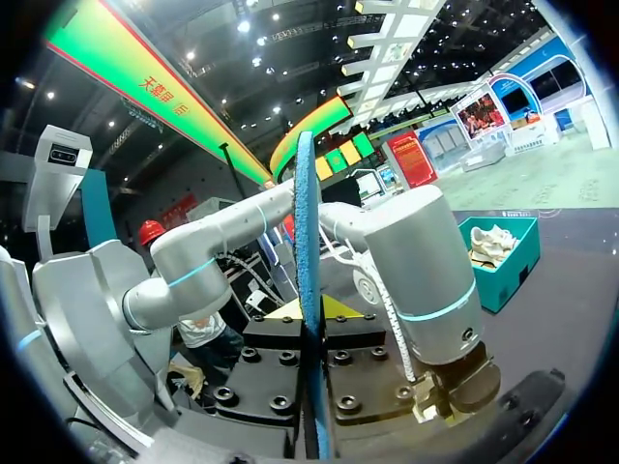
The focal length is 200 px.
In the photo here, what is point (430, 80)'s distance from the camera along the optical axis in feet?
21.407

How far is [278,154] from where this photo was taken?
7.850 metres

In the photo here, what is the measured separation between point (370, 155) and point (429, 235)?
838.9 centimetres

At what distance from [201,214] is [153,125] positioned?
3329mm

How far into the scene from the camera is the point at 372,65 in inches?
217.28

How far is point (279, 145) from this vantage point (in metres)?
7.781

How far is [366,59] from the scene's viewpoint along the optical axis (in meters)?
5.445

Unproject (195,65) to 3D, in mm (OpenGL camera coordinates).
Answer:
(-3202, 4277, -3632)

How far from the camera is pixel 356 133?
26.647 feet

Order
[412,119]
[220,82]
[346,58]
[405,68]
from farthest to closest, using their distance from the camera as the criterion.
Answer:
[412,119] → [405,68] → [346,58] → [220,82]

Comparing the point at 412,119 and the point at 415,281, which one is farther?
the point at 412,119

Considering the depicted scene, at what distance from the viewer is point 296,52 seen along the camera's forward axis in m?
4.603

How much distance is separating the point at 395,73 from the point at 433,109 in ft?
8.934

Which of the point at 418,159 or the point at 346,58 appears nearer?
the point at 346,58

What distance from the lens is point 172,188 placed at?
21.538ft

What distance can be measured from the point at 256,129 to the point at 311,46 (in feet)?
12.730

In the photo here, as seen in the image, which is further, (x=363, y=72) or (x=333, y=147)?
(x=333, y=147)

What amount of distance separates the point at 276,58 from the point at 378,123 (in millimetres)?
5370

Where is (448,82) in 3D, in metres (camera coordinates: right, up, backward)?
(6.416, 6.656, -6.445)

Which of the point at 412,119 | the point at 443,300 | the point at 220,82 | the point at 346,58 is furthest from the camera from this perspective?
the point at 412,119

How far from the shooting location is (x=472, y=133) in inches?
198.03

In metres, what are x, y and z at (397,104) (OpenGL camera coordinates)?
(3.644, 5.131, -7.361)

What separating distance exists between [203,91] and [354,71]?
5.090 meters
